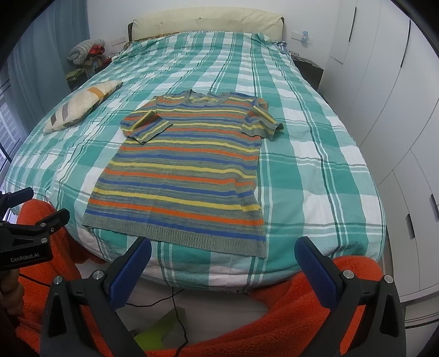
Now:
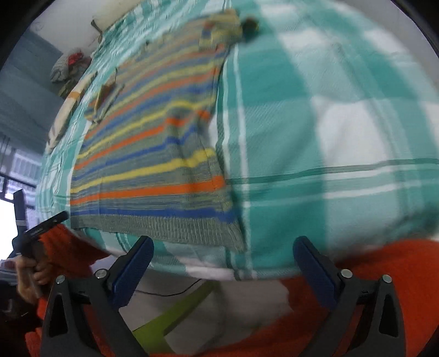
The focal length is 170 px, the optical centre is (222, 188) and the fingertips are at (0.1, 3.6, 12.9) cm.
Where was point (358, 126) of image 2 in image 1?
[321, 206]
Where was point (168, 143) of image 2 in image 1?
[233, 194]
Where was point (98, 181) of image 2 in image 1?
[150, 196]
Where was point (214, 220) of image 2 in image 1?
[253, 240]
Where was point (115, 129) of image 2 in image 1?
[170, 162]
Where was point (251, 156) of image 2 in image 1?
[274, 213]
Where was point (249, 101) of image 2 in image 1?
[274, 185]
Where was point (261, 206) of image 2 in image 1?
[275, 236]
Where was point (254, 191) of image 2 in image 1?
[273, 229]
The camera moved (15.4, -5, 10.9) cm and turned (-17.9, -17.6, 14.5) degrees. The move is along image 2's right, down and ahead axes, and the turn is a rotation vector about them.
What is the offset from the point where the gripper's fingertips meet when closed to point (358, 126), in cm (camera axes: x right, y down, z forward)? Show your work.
In image 1: (321, 206)
Lens distortion: large, but it has little effect on this depth
With the camera's turn undone = (321, 206) rotated by (17.9, 17.6, -14.5) degrees = (411, 107)
Parallax in x = 411 - 358 = 53 px
Pixels from centre = 411 - 222 = 189 px
Depth = (focal length * move right - pixels from centre * move ahead) / parallax = (170 * 15.4 - 189 * 10.9) / 53 = (2618 - 2060.1) / 53 = 557.9 / 53 = 10.5 cm
Right of the camera ~ 12.0 cm
Down from the camera ~ -5.4 cm
Offset = (right, down, depth) - fingertips = (12.0, -5.4, 10.5) - (0.1, 3.6, 12.9) = (11.9, -9.0, -2.4) cm
Between the fingers? no
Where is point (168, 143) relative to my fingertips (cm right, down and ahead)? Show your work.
In image 1: (233, 194)
Lens distortion: small
With the camera's turn undone = (233, 194) rotated by (17.9, 17.6, -14.5) degrees = (284, 128)
Parallax in x = 284 - 168 = 116 px
Pixels from centre = 284 - 222 = 62 px
Depth = (focal length * move right - pixels from centre * move ahead) / parallax = (170 * 15.4 - 62 * 10.9) / 116 = (2618 - 675.8) / 116 = 1942.2 / 116 = 16.7 cm
Right of the camera ~ -5.6 cm
Down from the camera ~ -4.7 cm
Offset = (right, down, depth) - fingertips = (-5.6, -4.7, 16.7) - (0.1, 3.6, 12.9) = (-5.7, -8.3, 3.8) cm
Between the fingers? no
